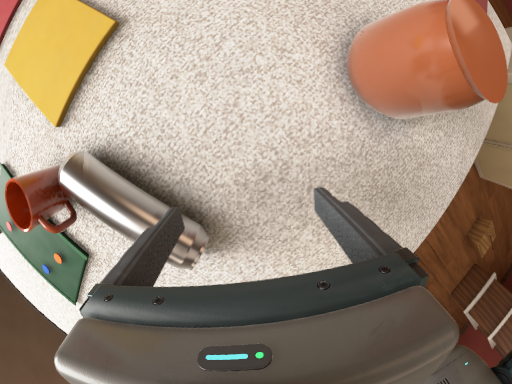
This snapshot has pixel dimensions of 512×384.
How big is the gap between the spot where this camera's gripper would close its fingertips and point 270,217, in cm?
9.2

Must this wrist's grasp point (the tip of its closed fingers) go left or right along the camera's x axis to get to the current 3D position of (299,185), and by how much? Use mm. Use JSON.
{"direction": "right", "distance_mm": 65}

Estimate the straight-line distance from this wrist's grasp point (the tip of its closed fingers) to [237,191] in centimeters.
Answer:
7.7

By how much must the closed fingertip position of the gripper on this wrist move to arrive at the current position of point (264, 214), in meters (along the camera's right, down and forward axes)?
(0.020, 0.014, 0.085)

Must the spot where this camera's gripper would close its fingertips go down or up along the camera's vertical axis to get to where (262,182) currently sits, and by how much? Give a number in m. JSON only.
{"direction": "up", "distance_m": 0.028}

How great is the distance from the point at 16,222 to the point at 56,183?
3.57 inches

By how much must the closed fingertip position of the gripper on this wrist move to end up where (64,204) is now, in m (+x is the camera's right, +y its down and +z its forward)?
(-0.283, 0.003, 0.039)

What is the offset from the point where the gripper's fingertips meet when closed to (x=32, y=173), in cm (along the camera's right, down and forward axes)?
(-30.0, -4.2, -1.6)

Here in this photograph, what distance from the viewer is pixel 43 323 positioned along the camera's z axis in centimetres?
136.7

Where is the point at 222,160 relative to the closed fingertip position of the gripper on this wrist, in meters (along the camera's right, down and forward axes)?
(-0.033, -0.055, 0.061)

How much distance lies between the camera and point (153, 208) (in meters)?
0.24

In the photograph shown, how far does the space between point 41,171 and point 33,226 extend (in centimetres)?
8.1

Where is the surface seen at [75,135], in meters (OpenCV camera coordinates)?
(-0.269, -0.084, 0.245)

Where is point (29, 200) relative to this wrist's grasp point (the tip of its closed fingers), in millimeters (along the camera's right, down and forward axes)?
(-272, -6, -38)

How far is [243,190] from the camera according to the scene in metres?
0.28

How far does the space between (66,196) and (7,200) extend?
0.10m

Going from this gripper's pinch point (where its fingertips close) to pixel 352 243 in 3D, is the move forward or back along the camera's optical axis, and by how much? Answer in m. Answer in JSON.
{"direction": "back", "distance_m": 0.085}

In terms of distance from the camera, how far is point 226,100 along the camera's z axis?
24.8 centimetres

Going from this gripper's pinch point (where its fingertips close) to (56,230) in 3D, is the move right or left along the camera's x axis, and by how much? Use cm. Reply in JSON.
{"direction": "left", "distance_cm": 25.3}

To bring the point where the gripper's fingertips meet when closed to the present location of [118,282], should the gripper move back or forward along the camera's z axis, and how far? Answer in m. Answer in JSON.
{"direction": "back", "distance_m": 0.113}
